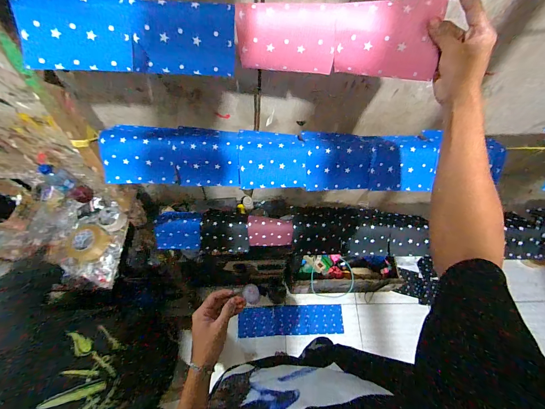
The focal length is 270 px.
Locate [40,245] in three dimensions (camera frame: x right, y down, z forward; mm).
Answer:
(-917, 163, 1048)

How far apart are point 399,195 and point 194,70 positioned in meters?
1.063

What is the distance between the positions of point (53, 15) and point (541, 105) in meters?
1.131

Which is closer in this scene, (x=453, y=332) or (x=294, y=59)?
(x=453, y=332)

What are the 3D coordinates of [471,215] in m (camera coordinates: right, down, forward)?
(0.281, 0.016, 0.374)

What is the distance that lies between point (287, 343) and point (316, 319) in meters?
0.210

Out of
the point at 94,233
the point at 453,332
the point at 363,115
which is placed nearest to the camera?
the point at 453,332

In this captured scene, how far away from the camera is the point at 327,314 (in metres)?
1.519

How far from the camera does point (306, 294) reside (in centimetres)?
153.0

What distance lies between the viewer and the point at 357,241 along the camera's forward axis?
32.98 inches

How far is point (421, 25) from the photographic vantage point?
373mm

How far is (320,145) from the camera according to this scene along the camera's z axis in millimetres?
597

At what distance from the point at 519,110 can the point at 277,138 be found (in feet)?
2.386

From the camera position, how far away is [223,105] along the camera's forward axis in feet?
2.443

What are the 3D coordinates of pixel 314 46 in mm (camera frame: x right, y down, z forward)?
(65, -245, 412)

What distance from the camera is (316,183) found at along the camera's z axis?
62.7 cm

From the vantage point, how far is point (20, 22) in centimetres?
37.2

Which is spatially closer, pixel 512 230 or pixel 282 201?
pixel 512 230

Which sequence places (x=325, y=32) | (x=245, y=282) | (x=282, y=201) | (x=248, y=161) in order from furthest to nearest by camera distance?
(x=245, y=282), (x=282, y=201), (x=248, y=161), (x=325, y=32)

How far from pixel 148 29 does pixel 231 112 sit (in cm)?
37.4

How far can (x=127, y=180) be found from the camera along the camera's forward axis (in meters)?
0.607

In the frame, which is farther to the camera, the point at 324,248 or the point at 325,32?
the point at 324,248

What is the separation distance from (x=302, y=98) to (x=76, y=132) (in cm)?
53.9
